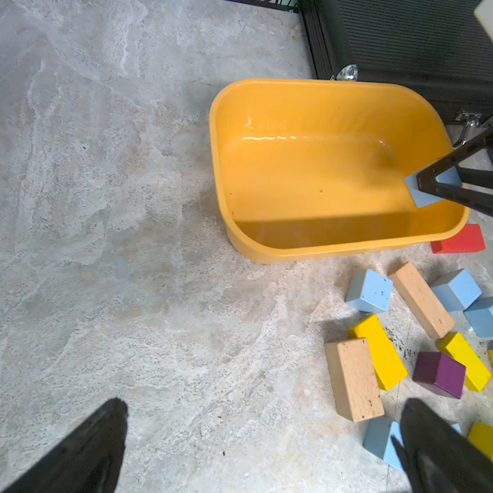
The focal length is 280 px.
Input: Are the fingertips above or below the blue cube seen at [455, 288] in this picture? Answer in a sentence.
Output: The fingertips appear below the blue cube seen at [455, 288] in the picture.
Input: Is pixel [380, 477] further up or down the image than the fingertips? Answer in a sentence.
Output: In the image, pixel [380, 477] appears further down.
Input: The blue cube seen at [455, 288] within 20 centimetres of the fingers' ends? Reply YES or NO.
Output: NO
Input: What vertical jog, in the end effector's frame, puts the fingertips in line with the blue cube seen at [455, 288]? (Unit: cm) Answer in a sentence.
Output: The TCP, moving up or down in the gripper's own frame to center on the blue cube seen at [455, 288], needs to go 7.0 centimetres down.
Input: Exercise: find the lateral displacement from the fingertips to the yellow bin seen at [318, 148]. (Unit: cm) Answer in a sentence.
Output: To line the gripper up with the yellow bin seen at [318, 148], it needs to move 6.6 centimetres right.
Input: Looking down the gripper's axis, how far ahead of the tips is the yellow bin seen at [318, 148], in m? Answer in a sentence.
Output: Along where the gripper points, the separation between its tips and the yellow bin seen at [318, 148] is 0.280 metres.
